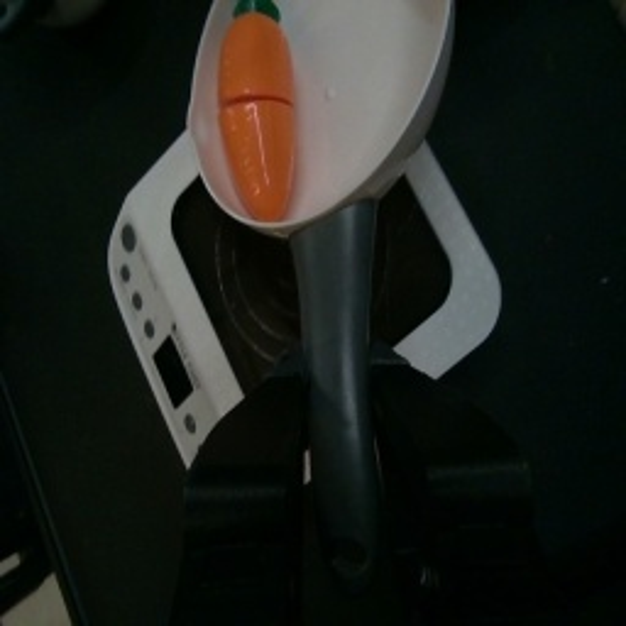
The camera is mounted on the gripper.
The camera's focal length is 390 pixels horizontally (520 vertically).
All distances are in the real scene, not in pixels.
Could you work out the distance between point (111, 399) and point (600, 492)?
Around 0.273 m.
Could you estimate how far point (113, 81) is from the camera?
Roughly 0.260 m from the viewpoint.
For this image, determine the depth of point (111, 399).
The camera is 0.247 m from point (111, 399).
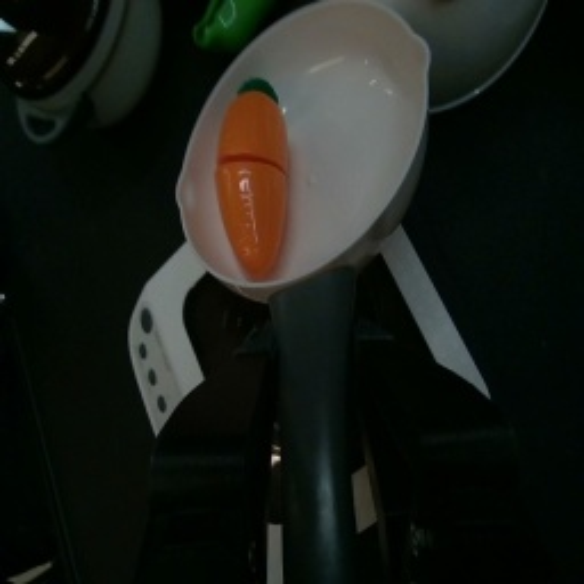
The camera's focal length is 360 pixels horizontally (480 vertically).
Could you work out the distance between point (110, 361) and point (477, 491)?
Around 0.263 m.
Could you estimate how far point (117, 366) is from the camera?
Roughly 0.265 m from the viewpoint.
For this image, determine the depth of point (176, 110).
The camera is 0.270 m from point (176, 110).
